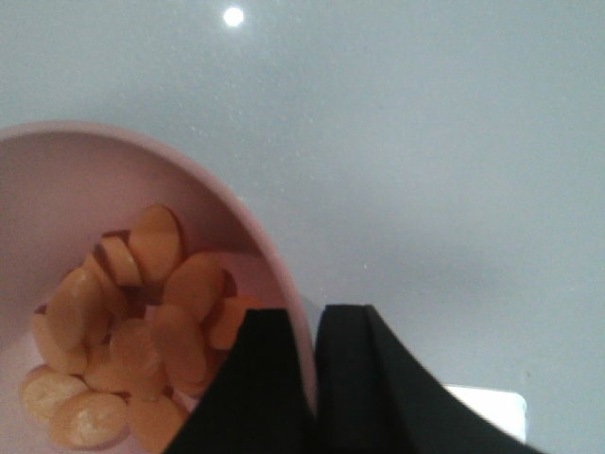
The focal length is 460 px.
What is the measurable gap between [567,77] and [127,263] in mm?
174

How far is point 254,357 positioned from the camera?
0.298 feet

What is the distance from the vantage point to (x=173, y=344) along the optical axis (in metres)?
0.156

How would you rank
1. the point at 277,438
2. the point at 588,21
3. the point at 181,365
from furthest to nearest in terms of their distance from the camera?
the point at 588,21 → the point at 181,365 → the point at 277,438

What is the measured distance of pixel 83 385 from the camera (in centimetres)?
16.2

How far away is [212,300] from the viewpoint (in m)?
0.155

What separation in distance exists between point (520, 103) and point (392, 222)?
0.066 m

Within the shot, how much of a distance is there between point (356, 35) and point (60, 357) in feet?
0.533

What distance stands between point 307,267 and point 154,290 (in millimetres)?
59

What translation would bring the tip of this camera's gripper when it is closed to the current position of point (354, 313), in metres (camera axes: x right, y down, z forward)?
(0.009, -0.010, -0.009)

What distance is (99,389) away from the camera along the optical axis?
6.37 inches

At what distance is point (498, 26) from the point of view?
0.182 metres

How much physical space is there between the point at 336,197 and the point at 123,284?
85 millimetres

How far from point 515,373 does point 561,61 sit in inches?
4.64

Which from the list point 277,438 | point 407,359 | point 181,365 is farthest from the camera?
point 181,365

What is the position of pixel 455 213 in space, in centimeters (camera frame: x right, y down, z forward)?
(5.9, -0.1, 17.9)

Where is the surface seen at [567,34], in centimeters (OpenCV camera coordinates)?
(10.2, -6.9, 17.8)

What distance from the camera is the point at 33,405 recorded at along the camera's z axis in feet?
0.510

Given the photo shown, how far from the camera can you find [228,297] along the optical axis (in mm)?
157

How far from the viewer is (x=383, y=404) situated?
79 millimetres

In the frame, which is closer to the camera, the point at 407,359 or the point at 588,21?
the point at 407,359

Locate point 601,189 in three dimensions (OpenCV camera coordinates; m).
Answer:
(0.111, -0.010, 0.172)

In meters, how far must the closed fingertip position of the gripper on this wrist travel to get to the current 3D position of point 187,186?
0.058

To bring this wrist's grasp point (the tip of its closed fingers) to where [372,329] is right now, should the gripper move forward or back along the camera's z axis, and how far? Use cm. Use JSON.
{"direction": "back", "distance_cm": 1.7}

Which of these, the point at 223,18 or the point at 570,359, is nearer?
the point at 570,359

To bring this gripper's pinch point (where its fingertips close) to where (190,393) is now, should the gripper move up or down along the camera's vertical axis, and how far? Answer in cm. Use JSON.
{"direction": "down", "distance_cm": 2.7}

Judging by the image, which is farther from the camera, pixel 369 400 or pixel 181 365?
pixel 181 365
